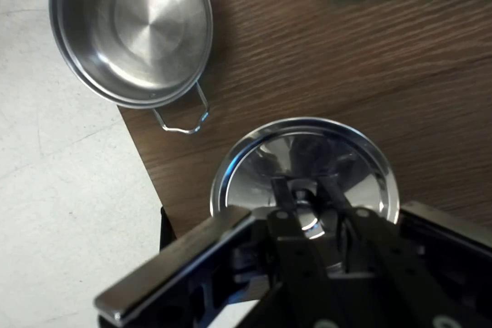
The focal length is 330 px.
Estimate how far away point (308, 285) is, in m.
0.087
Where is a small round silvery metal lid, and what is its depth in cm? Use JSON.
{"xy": [302, 148], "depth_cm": 17.6}
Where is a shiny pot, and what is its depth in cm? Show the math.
Position in the image: (134, 43)
Edge pixels: (69, 66), (205, 66)
Span in pixels = 205 - 69 = 136 px
Real span ≈ 8.6 cm
Distance from the camera = focal length · real span / span in pixels = 330 · 8.6 / 136 = 20.9 cm
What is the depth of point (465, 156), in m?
0.228
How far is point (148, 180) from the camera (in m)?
1.049
